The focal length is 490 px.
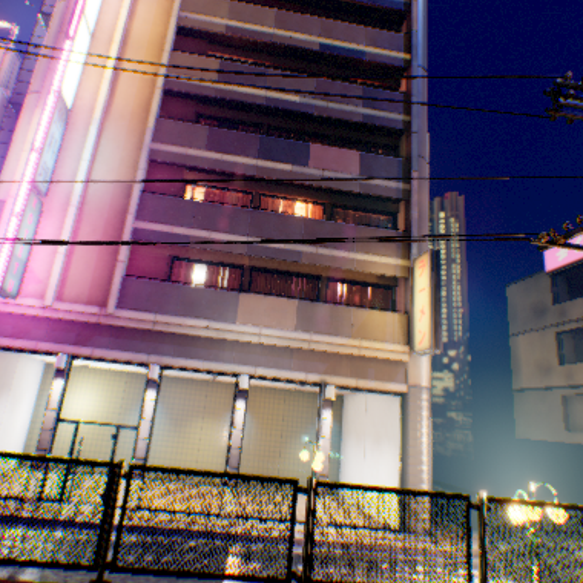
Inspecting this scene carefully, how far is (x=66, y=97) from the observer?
1642 cm

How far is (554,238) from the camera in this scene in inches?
319

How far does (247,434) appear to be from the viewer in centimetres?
2344

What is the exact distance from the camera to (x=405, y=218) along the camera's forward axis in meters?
19.1

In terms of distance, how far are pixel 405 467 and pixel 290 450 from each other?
25.7 feet

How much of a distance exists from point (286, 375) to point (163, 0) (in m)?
16.0

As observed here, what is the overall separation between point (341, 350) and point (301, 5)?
16208mm

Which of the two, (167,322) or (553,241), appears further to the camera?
(167,322)

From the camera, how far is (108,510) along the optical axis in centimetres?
622

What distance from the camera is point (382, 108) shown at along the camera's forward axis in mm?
19757

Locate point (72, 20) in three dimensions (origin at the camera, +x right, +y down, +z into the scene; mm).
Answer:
(-7881, -9747, 16421)

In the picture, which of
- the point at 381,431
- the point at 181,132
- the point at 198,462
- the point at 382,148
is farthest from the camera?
the point at 198,462

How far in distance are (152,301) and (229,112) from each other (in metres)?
8.87

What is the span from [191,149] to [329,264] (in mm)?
6696

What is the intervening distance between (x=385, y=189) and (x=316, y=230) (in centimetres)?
337

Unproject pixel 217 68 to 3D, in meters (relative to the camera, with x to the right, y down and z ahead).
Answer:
(-3.00, -9.00, 18.77)

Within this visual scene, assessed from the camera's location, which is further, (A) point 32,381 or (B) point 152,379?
(A) point 32,381

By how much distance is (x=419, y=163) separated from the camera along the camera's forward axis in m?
19.7

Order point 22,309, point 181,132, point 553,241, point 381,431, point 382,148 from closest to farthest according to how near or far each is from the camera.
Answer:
1. point 553,241
2. point 22,309
3. point 181,132
4. point 381,431
5. point 382,148

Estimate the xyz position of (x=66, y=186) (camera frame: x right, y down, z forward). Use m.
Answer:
(-7.98, -3.75, 16.81)

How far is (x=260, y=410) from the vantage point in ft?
78.0

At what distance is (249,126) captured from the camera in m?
20.3

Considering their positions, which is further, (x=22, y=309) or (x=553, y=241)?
(x=22, y=309)
